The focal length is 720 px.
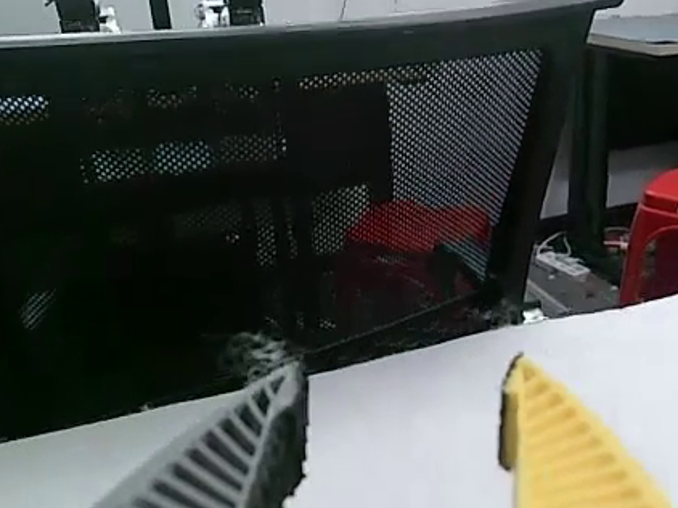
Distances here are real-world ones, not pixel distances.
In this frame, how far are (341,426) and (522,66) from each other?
0.33m

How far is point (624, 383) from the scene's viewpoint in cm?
35.7

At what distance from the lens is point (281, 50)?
0.48 meters

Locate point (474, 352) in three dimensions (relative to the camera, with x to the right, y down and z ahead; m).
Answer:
(0.075, 0.054, 0.398)

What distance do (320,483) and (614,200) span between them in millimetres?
1905

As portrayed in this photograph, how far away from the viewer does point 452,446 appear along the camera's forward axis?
1.100ft

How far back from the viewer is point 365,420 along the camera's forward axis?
14.19 inches

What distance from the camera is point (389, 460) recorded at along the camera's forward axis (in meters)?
0.33

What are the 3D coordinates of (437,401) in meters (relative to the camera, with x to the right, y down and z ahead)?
(0.050, 0.074, 0.365)

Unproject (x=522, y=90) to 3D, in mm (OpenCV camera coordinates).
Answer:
(147, -130, 572)

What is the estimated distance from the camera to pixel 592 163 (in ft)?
6.38

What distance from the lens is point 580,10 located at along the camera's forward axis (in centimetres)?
51.6

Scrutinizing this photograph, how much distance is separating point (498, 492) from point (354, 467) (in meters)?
0.07

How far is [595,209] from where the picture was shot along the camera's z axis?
6.527ft

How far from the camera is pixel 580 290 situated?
5.795 feet
